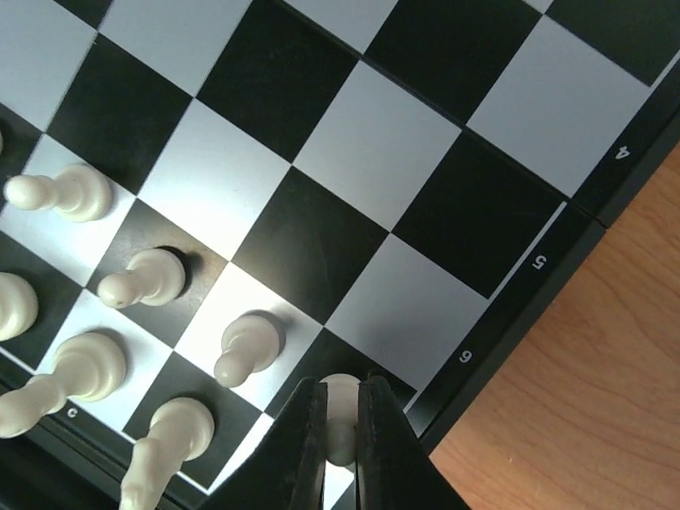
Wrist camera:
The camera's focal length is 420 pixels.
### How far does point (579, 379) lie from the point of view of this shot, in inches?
Roughly 5.0 inches.

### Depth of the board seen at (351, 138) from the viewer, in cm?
The board seen at (351, 138) sits about 10.8 centimeters away.

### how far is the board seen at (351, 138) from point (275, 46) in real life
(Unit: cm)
approx 3.1 centimeters

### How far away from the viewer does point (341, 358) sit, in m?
Somewhere near 0.116 meters.

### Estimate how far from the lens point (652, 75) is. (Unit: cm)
10.0 centimeters from the camera.

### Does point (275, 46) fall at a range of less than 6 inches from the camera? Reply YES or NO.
YES

